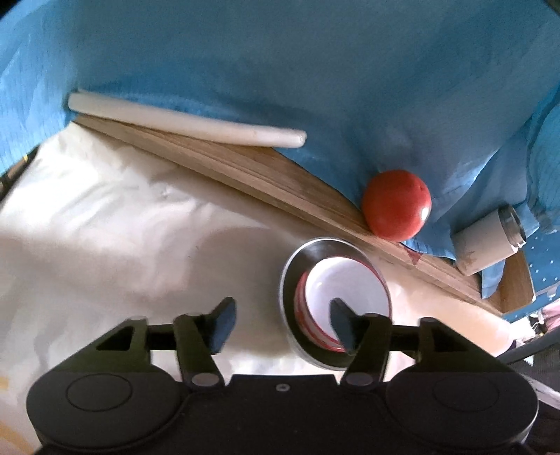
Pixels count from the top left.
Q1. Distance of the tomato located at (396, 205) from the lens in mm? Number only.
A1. 220

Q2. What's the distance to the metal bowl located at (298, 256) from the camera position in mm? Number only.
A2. 229

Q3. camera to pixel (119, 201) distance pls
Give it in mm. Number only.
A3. 220

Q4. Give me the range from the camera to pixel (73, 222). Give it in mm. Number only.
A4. 187

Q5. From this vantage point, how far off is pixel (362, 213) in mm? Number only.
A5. 262

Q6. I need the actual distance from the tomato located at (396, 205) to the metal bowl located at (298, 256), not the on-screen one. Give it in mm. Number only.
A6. 100

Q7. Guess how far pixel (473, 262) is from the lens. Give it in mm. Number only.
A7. 288

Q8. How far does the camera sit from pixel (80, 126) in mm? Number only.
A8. 179

